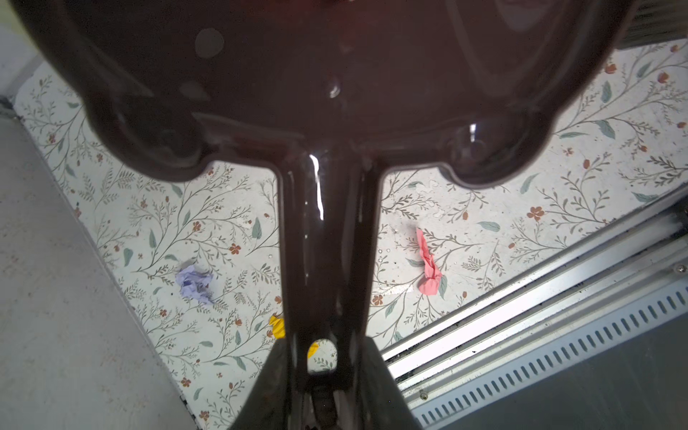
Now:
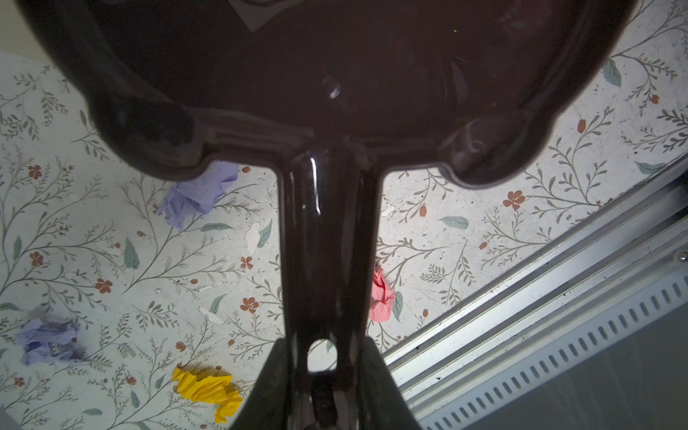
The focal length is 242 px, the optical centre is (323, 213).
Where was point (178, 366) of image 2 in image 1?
[274, 314]
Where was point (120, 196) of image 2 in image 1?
[259, 189]
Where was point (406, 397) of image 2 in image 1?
[446, 366]
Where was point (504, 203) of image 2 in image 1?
[528, 215]
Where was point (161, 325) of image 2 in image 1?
[267, 282]
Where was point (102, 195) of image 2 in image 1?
[248, 187]
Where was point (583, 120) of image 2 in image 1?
[587, 160]
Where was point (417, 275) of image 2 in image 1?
[459, 264]
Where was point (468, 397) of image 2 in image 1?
[499, 372]
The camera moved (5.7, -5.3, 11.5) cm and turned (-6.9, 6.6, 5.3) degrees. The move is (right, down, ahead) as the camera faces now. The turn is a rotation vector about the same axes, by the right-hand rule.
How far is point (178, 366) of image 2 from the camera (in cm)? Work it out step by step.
Same point in image 1: (274, 314)
Lens distortion: small, but non-square pixels can throw off triangulation
Depth ≈ 28.6 cm
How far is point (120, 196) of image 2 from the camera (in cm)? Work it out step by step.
Same point in image 1: (259, 189)
Lens distortion: small
Without the rotation = (259, 189) rotated by (6.9, -6.6, -5.3) degrees = (223, 165)
Disparity in x = 223 − 120 = 103 px
Pixels from centre = 223 − 323 = -100 px
Depth = (focal length × move right − pixels from centre × move ahead) / disparity = (242 × 5.7 − (-100) × 11.5) / 103 = (1379.4 − (-1150)) / 103 = 2529.4 / 103 = 24.6 cm
